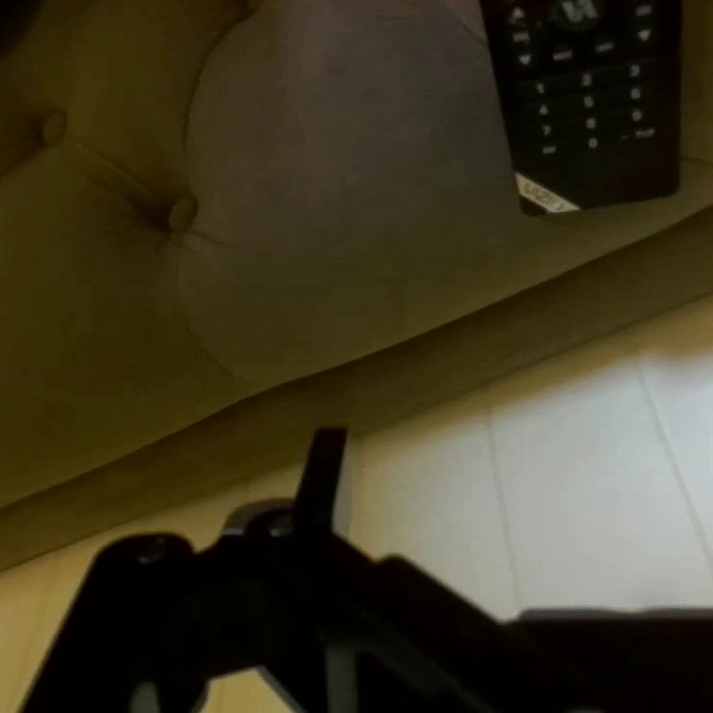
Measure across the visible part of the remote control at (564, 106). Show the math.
Physical size ~ 5.5 cm
Endpoints: (501, 106), (679, 106)
Apparent size = 679 - 501 = 178 px
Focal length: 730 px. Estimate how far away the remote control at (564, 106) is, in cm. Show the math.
Depth = focal length * physical size / apparent size = 730 * 5.5 / 178 = 22.6 cm
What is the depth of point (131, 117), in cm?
38.2
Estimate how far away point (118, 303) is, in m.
0.34
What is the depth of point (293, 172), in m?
0.30
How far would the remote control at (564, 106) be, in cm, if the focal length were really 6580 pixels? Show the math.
Depth = focal length * physical size / apparent size = 6580 * 5.5 / 178 = 203.3 cm
